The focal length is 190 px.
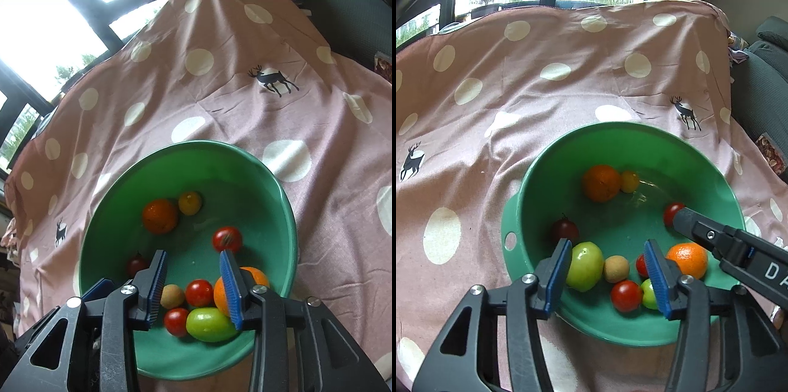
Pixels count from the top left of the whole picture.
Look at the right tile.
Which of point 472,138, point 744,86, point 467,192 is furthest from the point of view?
point 744,86

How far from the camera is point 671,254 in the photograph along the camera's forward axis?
0.544ft

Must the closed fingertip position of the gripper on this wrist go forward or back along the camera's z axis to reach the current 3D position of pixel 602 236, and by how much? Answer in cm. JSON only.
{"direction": "forward", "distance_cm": 6.6}

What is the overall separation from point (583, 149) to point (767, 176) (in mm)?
521

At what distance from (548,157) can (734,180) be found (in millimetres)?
373

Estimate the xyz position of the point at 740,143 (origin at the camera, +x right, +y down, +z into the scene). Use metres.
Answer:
(0.427, -0.156, 0.394)

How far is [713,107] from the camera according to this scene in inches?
14.93

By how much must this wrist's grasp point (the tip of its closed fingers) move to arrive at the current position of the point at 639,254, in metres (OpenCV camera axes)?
(0.038, 0.028, 0.061)

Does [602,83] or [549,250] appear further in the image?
[602,83]

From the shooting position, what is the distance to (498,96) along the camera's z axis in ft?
0.964

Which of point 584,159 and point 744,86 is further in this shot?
point 744,86

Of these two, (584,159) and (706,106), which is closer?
(584,159)

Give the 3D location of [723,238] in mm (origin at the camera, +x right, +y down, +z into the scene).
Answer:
(69, 23, 79)

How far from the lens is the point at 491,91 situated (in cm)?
29.4

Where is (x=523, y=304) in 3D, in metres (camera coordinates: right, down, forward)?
(-0.028, 0.042, 0.060)

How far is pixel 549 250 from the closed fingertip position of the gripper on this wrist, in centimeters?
6.5

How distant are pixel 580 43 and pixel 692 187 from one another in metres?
0.426

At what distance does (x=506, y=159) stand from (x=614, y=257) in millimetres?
161

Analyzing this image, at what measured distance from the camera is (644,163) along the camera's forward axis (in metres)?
0.222

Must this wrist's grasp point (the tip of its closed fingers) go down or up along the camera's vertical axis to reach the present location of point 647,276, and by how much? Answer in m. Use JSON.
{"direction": "down", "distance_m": 0.046}

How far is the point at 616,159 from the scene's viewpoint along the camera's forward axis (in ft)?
0.702

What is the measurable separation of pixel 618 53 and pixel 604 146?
34.5 centimetres

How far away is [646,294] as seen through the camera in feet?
0.479

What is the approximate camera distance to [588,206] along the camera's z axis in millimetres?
208

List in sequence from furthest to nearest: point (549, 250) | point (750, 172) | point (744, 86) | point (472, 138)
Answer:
1. point (744, 86)
2. point (750, 172)
3. point (472, 138)
4. point (549, 250)

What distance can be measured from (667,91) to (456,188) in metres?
0.462

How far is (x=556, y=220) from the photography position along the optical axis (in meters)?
0.184
